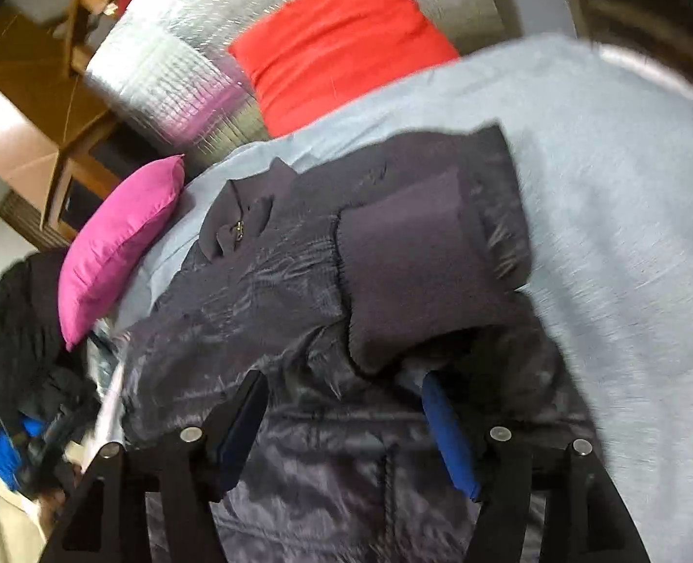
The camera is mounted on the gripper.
What's nearer the camera in this picture, the spot at column 117, row 289 or the spot at column 357, row 114?
the spot at column 357, row 114
distance from the spot at column 201, row 175 to the spot at column 456, row 202?
44.5 centimeters
If I'm looking through this camera, how far away is the spot at column 454, row 458?
7.0 centimeters
how much farther is the spot at column 309, row 156 compared to the spot at column 456, row 202
23.4 centimeters
Range to the spot at column 106, row 373?
51.1 centimeters
How far are the spot at column 454, row 458 and the spot at column 309, row 156 from each other?
39.1 centimeters
How far is the spot at column 117, row 289 located from the spot at column 357, row 114?
52.4 centimeters
